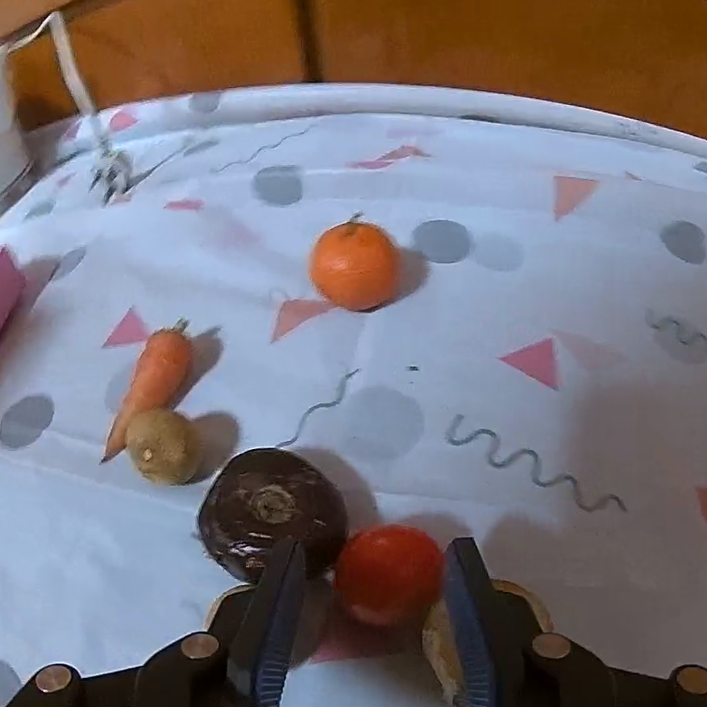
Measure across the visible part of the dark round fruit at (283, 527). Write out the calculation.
Physical size ≈ 4.3 cm
Edges: (215, 480), (333, 562)
Apparent size = √((333 − 215)² + (562 − 480)²) = 144 px
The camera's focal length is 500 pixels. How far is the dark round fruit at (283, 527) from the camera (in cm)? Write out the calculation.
Distance from the camera = focal length × physical size ÷ apparent size = 500 × 4.3 ÷ 144 = 14.9 cm
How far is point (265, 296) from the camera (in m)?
0.222
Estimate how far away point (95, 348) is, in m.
0.207
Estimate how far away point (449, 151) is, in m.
0.292
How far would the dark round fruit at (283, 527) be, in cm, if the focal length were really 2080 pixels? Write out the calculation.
Distance from the camera = focal length × physical size ÷ apparent size = 2080 × 4.3 ÷ 144 = 62.1 cm
